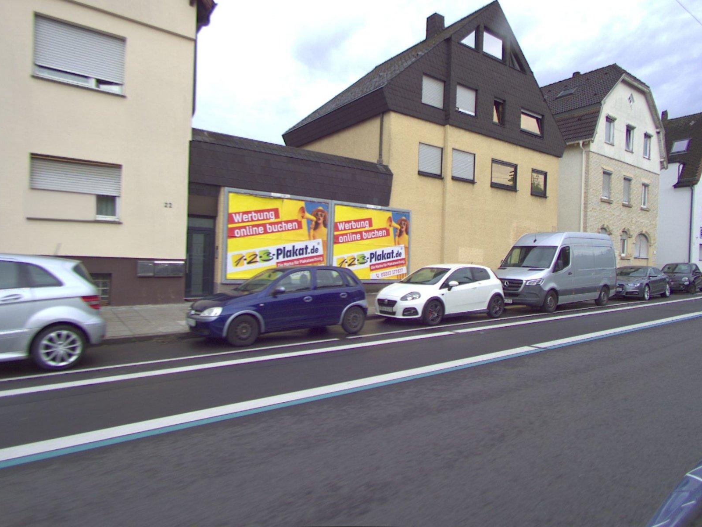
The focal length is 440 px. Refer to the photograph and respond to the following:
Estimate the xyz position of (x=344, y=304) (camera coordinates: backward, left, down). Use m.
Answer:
(-9.11, 0.14, 0.82)

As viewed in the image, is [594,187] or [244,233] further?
[594,187]

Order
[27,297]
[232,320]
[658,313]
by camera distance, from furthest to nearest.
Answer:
[658,313]
[232,320]
[27,297]

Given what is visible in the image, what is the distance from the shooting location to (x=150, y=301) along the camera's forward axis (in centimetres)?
1182

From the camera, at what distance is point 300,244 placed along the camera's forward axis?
14.7m

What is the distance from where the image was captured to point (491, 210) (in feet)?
65.6

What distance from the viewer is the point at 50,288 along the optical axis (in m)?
6.04

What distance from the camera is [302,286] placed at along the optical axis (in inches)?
356

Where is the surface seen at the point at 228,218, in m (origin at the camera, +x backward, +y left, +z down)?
(-13.22, 3.73, -1.30)

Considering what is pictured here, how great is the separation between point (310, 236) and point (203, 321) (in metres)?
7.53

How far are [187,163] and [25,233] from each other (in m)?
4.19

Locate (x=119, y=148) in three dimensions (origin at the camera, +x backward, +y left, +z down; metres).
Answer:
(-11.25, 6.01, -2.86)

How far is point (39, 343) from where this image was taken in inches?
233

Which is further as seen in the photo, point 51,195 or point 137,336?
point 51,195

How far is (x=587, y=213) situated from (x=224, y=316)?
24129 mm

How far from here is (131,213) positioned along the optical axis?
1148 centimetres

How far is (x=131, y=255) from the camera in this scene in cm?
1149

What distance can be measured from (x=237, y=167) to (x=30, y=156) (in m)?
5.10

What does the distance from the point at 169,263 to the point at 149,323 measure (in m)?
3.01

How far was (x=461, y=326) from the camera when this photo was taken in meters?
10.3

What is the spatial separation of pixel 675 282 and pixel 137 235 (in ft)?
79.2

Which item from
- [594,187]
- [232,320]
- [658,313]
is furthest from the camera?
[594,187]

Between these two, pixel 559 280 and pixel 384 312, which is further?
pixel 559 280
